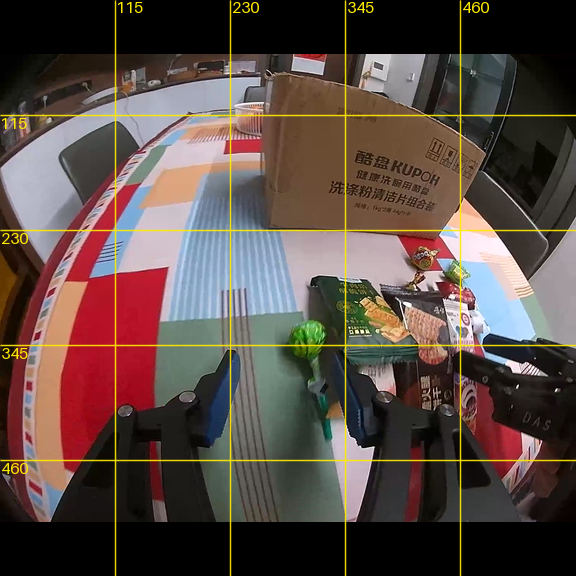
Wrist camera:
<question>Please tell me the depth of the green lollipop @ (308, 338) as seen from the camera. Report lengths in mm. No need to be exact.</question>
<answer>~130 mm</answer>
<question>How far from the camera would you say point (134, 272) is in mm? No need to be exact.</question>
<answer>~171 mm</answer>
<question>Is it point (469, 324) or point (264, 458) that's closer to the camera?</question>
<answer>Point (264, 458)</answer>
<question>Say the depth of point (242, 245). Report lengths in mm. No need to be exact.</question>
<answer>~200 mm</answer>
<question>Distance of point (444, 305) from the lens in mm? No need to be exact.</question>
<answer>~156 mm</answer>
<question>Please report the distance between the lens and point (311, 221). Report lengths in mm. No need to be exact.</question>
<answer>~210 mm</answer>
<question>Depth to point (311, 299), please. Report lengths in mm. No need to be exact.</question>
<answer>~175 mm</answer>
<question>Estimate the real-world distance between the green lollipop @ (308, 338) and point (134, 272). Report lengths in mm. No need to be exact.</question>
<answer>~167 mm</answer>
